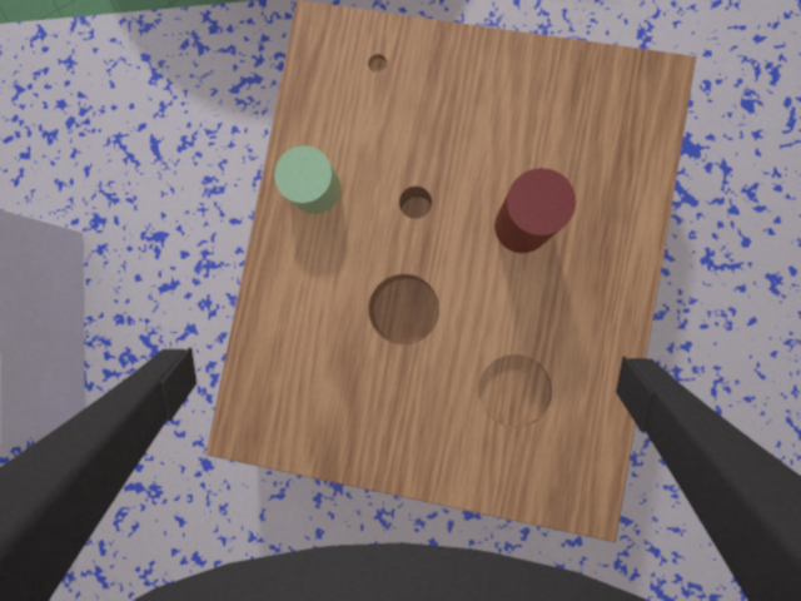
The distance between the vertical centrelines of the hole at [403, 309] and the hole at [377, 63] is 9.3 cm.
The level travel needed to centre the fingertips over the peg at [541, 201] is 6.1 cm.
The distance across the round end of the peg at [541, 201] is 2.0 cm.
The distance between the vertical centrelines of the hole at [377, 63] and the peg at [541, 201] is 8.2 cm.
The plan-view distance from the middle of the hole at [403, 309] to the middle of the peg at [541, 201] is 5.2 cm.
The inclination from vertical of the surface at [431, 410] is 90 degrees.
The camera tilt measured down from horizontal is 85 degrees.
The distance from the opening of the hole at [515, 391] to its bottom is 0.4 cm.
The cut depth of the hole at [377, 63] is 0.4 cm.
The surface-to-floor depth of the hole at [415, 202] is 1.6 cm.
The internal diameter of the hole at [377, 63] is 0.7 cm.
